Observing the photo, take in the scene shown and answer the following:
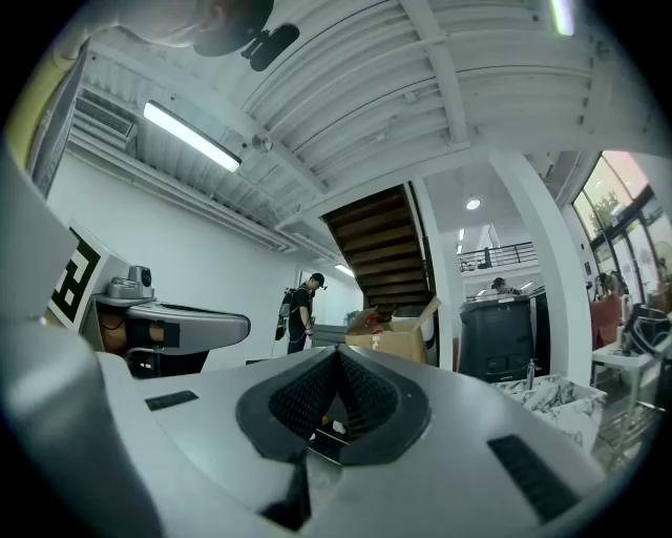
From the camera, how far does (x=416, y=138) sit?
1.27 m

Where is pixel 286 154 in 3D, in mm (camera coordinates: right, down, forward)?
(-546, -1210, 1460)

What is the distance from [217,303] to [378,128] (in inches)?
123.62

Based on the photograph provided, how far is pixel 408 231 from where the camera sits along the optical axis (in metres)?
2.09

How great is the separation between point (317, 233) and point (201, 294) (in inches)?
89.35

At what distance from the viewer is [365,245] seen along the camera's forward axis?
2442 millimetres

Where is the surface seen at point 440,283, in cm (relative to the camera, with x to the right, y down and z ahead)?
(80.3, 12.3, 110.0)

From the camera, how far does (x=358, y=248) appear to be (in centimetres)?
254.4

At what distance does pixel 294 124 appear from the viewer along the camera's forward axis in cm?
121.6

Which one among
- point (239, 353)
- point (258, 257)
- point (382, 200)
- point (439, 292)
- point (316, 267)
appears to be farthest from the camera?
point (316, 267)

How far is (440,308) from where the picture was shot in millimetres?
1044

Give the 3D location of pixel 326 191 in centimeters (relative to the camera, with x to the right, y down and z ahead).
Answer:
(-14.1, -98.5, 195.1)

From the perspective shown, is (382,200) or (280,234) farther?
(280,234)

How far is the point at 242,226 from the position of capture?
2.29 metres

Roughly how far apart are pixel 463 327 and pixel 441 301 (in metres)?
0.37

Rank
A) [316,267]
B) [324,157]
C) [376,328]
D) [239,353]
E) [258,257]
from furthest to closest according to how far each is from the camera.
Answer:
[316,267] > [258,257] > [239,353] > [324,157] > [376,328]

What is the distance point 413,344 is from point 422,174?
1.62 m

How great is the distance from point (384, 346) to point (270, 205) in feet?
8.22

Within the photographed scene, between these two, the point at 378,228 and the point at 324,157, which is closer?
the point at 324,157

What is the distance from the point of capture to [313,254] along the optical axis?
3785 millimetres

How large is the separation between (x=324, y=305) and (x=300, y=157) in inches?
130.01

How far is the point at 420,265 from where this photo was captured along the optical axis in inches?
90.52

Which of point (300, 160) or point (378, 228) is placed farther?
point (378, 228)
